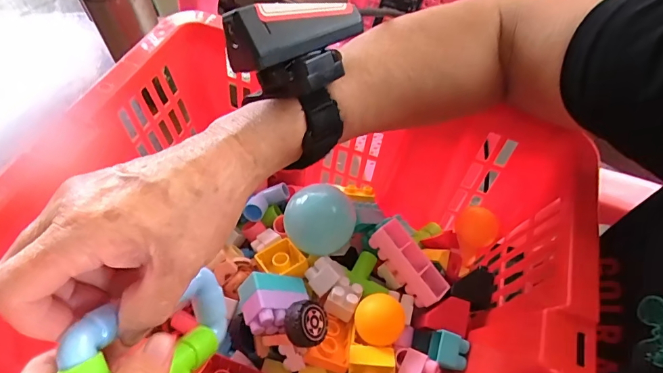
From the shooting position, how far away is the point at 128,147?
0.321 metres

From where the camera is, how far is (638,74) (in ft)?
0.728

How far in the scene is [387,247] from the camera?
335 mm

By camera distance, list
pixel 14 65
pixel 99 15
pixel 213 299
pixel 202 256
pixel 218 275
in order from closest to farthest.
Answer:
pixel 202 256 < pixel 213 299 < pixel 218 275 < pixel 99 15 < pixel 14 65

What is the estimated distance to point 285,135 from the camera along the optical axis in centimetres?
21.9

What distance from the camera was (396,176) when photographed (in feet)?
1.266

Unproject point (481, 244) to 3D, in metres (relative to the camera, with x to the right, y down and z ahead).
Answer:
(0.130, 0.050, 0.362)

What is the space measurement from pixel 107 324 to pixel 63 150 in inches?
4.86

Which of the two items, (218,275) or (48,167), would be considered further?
(218,275)

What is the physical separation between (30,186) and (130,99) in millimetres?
96

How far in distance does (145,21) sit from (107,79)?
195 millimetres

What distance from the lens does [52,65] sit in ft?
1.823

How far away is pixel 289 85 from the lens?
0.716 ft

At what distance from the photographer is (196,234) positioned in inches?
7.62

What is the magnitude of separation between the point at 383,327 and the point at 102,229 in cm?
20.4

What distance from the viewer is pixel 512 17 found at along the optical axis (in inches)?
10.58

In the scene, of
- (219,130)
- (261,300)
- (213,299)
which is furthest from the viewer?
(261,300)

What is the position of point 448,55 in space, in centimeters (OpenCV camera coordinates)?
(7.3, -8.2, 25.9)

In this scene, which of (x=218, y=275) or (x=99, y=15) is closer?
(x=218, y=275)

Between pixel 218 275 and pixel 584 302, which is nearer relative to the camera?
pixel 584 302

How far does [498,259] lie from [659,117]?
159 millimetres

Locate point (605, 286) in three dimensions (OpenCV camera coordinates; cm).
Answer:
(17.5, 6.4, 26.6)

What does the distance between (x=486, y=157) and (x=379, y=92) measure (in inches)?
5.31
